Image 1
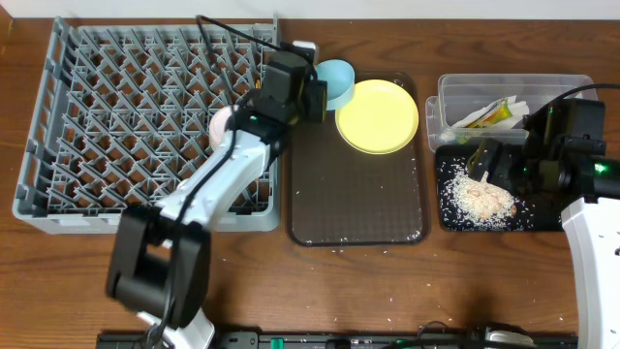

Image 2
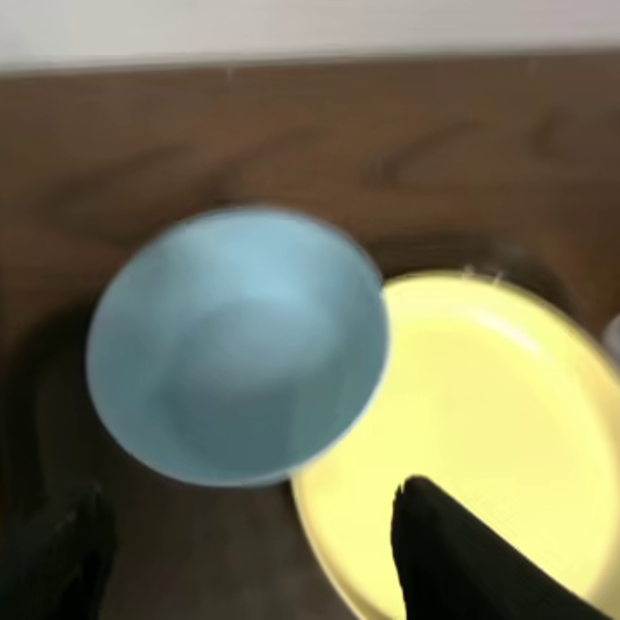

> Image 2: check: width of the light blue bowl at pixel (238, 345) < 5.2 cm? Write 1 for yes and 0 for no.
0
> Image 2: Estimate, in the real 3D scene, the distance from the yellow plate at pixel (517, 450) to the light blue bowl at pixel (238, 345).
14.9 cm
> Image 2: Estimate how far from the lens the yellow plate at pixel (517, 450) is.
27.7 cm
